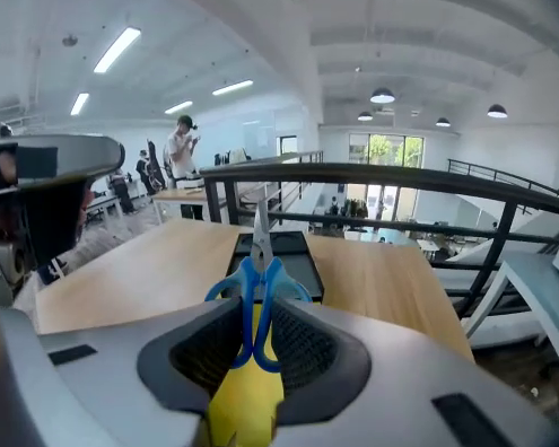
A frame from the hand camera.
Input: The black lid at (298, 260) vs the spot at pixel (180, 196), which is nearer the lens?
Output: The black lid at (298, 260)
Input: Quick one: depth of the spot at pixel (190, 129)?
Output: 5.9 ft
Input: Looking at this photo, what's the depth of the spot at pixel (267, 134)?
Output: 16.7 ft
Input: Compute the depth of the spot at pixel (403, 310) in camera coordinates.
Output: 1.1 ft
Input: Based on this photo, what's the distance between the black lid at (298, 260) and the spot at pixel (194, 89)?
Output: 22.0 ft
